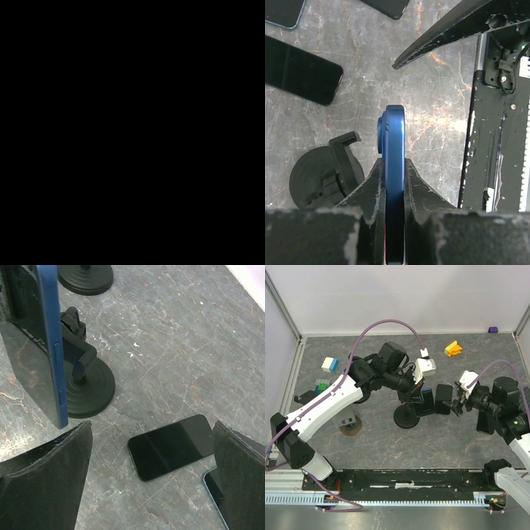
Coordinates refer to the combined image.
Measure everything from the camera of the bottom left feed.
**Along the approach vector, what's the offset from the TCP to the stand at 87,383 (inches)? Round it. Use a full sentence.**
The forward distance from the fingertips along the gripper's axis to the stand at 87,383 is 7 inches.

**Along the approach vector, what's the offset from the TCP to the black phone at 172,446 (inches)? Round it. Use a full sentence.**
The forward distance from the fingertips along the gripper's axis to the black phone at 172,446 is 4 inches.

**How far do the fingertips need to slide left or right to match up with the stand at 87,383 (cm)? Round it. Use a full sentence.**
With respect to the gripper tips, the lateral displacement of the stand at 87,383 is 11 centimetres left.

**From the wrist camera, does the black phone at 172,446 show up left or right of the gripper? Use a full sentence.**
The black phone at 172,446 is positioned to the gripper's right.

